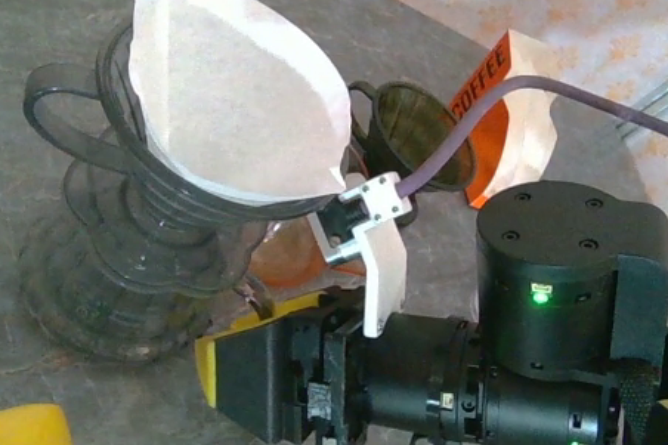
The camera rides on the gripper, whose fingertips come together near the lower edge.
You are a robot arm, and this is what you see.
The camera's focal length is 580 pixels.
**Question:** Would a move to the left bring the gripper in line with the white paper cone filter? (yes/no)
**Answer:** Yes

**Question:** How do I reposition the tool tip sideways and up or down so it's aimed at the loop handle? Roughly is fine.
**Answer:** 0.11 meters left; 0.00 meters up

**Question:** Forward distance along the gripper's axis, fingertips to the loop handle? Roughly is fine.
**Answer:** 0.14 meters

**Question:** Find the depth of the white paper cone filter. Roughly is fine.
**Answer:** 0.22 meters

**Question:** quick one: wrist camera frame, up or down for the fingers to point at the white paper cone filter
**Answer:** Up

